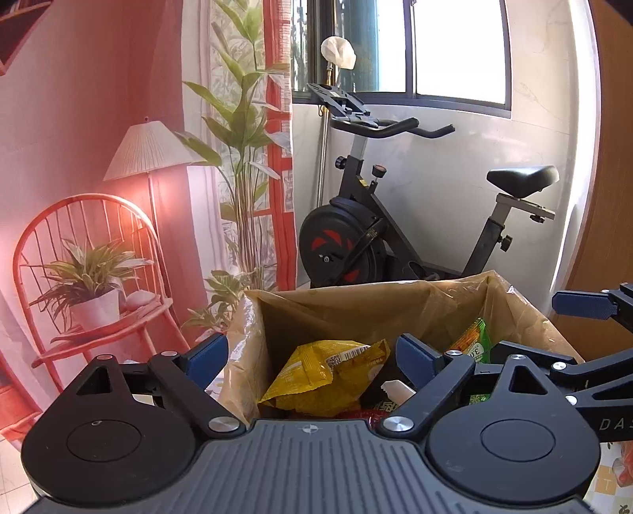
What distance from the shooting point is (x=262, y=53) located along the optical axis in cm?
70.0

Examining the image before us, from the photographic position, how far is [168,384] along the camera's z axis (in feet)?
0.24

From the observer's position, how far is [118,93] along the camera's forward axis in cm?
47.8

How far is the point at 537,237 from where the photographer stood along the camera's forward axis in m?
0.90

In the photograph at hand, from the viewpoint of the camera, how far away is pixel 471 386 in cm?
8.2

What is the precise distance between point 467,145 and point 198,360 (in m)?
1.29

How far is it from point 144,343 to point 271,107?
79.3 centimetres

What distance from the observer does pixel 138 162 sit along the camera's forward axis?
1.899 ft

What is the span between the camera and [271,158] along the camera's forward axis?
891 millimetres

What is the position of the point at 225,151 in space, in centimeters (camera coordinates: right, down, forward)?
(-23.8, -31.7, 75.5)

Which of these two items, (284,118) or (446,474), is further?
(284,118)

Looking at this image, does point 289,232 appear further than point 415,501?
Yes

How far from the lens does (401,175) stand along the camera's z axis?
1340mm

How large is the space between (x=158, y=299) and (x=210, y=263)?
0.19m

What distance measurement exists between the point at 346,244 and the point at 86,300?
37.90 inches

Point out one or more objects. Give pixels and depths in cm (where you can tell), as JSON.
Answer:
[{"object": "dark-framed sliding window", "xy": [435, 51]}, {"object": "exercise bike", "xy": [396, 222]}, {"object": "lit pleated floor lamp", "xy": [148, 150], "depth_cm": 58.7}]

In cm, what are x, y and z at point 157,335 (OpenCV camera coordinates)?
(-43.9, 20.2, 74.8)

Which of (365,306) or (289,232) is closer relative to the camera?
(365,306)
